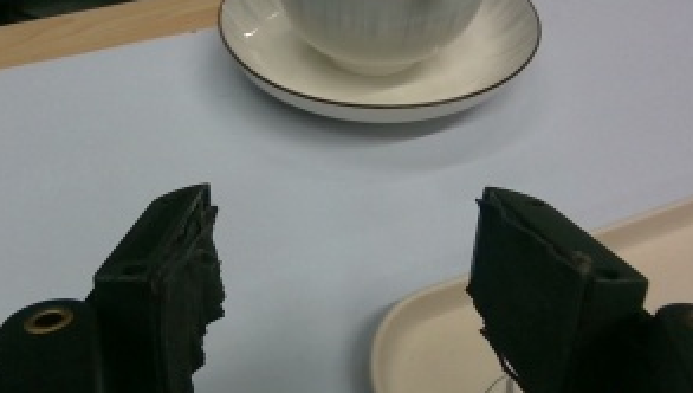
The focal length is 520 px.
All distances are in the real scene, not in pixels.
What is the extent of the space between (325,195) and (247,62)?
0.10 meters

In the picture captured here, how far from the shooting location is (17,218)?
0.755 ft

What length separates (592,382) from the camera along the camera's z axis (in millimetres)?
79

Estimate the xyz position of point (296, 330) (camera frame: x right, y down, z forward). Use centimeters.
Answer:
(-2.0, 5.3, 20.1)

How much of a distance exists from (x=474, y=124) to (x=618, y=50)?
12.5 centimetres

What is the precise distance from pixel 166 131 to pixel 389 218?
0.13 metres

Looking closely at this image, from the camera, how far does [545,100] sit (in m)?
0.30

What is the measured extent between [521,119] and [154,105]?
0.21 m

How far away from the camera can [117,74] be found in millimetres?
306

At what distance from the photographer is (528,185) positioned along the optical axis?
25.9cm

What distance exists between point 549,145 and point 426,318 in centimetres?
13.1

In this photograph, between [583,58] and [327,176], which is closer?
[327,176]

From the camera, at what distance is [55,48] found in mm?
355

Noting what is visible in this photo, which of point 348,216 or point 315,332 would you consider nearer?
point 315,332

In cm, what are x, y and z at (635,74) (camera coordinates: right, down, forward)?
(17.1, -7.3, 32.4)

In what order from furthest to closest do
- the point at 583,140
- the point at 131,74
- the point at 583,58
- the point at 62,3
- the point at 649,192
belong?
the point at 62,3, the point at 583,58, the point at 131,74, the point at 583,140, the point at 649,192

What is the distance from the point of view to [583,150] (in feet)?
0.91

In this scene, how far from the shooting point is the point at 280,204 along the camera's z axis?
24.4cm

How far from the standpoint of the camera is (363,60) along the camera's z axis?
0.870ft

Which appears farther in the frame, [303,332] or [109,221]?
[109,221]

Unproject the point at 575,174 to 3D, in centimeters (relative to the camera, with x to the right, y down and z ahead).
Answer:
(11.3, -1.1, 26.6)

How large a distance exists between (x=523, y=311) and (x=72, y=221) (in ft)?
0.70

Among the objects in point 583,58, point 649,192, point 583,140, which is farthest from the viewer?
point 583,58
